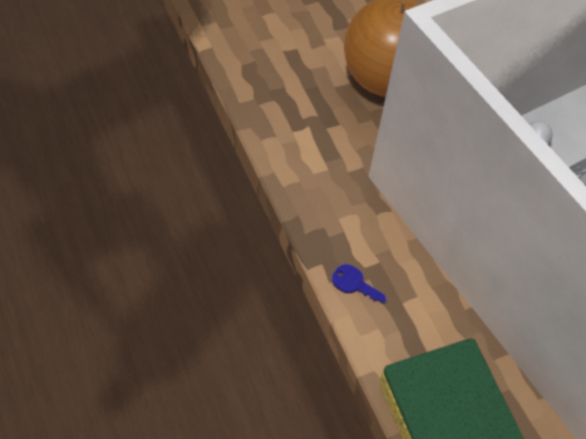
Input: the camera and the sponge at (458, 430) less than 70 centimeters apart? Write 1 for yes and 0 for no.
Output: 1
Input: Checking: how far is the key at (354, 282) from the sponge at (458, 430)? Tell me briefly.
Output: 13 centimeters or so.
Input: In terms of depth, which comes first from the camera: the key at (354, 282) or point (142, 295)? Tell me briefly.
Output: Looks like the key at (354, 282).
